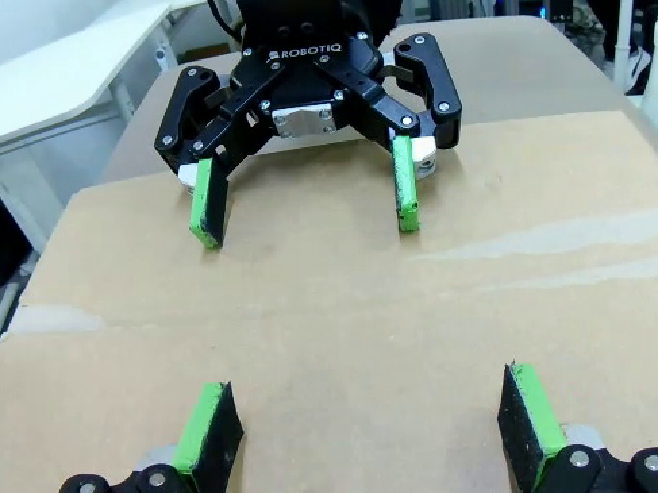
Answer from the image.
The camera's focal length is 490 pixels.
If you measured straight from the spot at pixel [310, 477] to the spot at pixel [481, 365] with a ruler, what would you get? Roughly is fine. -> 7 cm.
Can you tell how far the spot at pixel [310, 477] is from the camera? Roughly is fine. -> 14 cm.
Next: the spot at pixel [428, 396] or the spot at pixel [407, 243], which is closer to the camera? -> The spot at pixel [428, 396].
